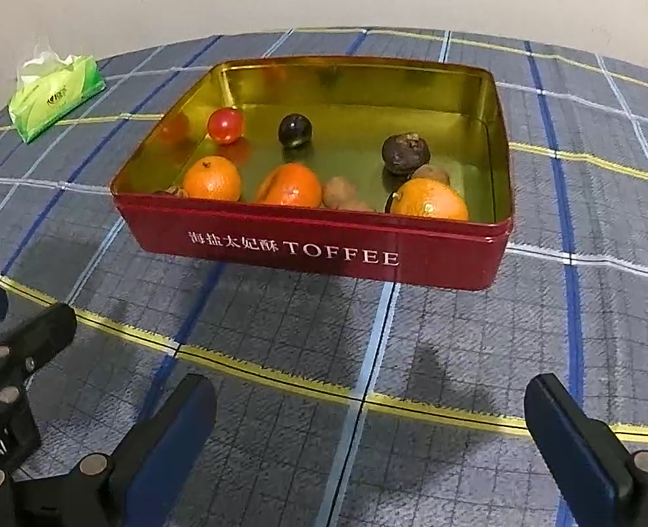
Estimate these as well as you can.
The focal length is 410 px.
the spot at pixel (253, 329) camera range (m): 0.21
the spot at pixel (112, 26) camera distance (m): 0.65
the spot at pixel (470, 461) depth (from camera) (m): 0.16
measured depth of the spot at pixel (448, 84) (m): 0.30
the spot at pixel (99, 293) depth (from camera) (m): 0.24
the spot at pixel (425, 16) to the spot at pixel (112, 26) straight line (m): 0.62
